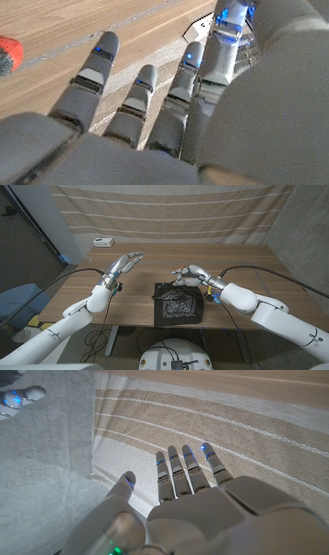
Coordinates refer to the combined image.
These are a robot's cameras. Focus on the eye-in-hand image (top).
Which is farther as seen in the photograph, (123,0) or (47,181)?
(123,0)

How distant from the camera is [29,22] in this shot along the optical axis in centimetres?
35.1

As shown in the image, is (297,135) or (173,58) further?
(173,58)

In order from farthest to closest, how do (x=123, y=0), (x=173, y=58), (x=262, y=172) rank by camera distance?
(x=173, y=58) > (x=123, y=0) > (x=262, y=172)

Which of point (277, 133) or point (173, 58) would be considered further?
point (173, 58)

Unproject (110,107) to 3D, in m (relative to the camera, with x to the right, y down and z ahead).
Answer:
(-0.144, 0.038, 0.735)

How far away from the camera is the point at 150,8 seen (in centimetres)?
56.8

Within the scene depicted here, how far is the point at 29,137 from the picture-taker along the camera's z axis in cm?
7.0

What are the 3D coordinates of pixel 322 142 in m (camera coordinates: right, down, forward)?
(0.030, 0.009, 0.047)

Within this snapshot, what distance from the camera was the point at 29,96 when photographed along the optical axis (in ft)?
1.728

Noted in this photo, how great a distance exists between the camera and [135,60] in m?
0.808

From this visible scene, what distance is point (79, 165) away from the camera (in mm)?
66

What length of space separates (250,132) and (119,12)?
466 mm

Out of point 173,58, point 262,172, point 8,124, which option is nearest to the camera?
point 262,172

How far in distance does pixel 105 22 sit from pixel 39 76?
14.6cm

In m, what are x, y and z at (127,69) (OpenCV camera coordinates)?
(-0.109, -0.066, 0.801)

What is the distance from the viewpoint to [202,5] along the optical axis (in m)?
0.812

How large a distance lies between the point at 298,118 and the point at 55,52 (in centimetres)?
46.1

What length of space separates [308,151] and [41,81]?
1.725ft

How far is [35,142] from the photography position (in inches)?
2.75

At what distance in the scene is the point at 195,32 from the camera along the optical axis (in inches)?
35.26

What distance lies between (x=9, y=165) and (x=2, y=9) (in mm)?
301
